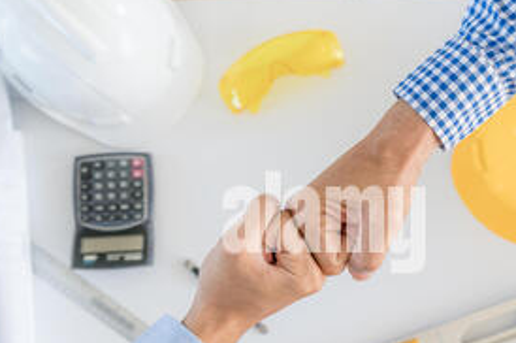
closest to lens, the spot at 373,155 or the spot at 223,196 = spot at 373,155
point-to-point distance the black calculator at 113,210–the spot at 191,8 (millimeters) = 271
distance camera to the black calculator (millimeters) = 1153
distant one of the spot at 191,8, the spot at 443,72 = spot at 191,8
